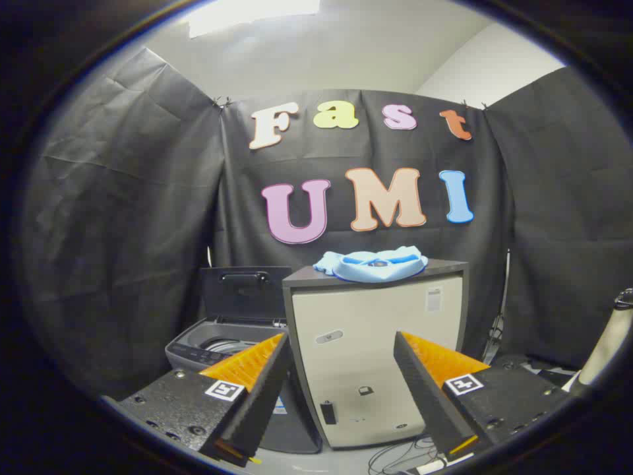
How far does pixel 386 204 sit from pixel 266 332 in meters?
0.69

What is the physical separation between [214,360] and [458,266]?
581 millimetres

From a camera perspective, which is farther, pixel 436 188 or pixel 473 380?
pixel 436 188

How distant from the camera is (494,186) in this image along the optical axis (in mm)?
752

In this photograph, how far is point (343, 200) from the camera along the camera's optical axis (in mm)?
833

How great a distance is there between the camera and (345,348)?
357 millimetres

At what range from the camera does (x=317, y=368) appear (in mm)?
360

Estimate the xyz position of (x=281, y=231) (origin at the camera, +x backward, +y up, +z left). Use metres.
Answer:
(-0.876, 0.027, 0.142)

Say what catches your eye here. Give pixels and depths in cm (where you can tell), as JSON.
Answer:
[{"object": "small grey top-loading washing machine", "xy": [217, 349]}, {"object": "light blue garment", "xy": [372, 264], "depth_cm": 39.3}, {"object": "cream cabinet", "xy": [378, 356], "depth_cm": 34.9}, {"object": "wristwatch", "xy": [619, 323]}]

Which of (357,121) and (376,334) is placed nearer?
(376,334)

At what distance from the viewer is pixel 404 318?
13.77 inches

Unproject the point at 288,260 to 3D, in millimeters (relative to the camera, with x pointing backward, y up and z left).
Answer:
(-870, -105, 115)

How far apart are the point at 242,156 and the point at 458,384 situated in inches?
42.27

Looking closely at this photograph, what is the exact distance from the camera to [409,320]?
34.8cm

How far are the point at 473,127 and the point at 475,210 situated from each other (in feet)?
1.91

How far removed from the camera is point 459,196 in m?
0.79

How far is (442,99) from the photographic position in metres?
0.85

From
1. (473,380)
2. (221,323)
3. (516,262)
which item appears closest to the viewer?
(473,380)
